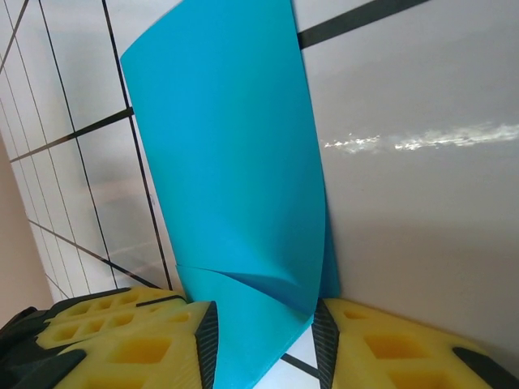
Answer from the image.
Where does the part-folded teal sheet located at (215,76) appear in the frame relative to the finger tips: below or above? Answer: above
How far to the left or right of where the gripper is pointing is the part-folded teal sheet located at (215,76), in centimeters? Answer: 1.6 cm to the left
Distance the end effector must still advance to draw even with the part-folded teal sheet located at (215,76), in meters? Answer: 0.042 m
